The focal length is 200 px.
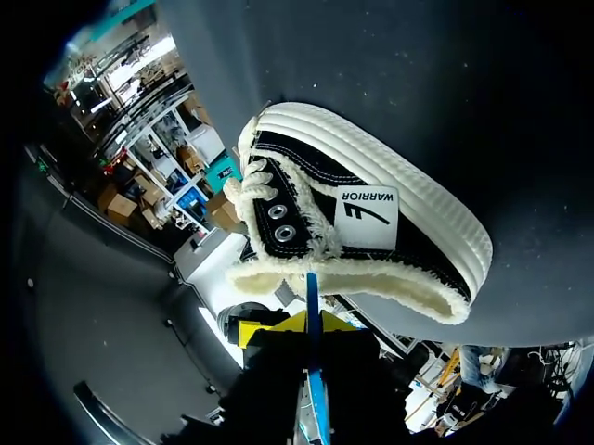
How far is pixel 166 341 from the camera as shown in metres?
1.934

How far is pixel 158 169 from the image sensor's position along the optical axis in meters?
1.658

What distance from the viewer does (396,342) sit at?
1126 mm

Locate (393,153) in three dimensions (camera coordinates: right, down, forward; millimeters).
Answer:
(52, -52, 107)

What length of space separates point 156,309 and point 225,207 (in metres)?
2.134

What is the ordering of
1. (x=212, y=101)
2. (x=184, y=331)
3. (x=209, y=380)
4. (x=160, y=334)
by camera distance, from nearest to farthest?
(x=212, y=101) → (x=160, y=334) → (x=209, y=380) → (x=184, y=331)

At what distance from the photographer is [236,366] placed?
2334 millimetres

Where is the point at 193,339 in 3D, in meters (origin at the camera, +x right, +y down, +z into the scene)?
(-1.891, 1.686, 2.430)

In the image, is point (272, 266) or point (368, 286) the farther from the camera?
point (368, 286)

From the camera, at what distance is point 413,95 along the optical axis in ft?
0.225

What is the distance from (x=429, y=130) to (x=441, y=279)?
0.080 meters

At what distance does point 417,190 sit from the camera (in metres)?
0.096

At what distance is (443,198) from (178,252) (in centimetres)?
389.6

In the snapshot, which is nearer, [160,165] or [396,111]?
[396,111]

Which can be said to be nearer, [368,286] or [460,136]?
[460,136]

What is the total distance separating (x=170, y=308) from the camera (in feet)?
8.353

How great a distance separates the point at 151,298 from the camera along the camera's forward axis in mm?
2196

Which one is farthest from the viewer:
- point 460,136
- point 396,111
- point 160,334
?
point 160,334

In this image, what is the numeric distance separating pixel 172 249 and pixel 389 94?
12.706 feet

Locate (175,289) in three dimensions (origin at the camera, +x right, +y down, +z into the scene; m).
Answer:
(-2.362, 0.945, 2.759)

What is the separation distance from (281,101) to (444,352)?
3.894 m

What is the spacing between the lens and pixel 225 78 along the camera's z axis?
0.181 m

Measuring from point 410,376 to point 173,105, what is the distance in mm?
4367
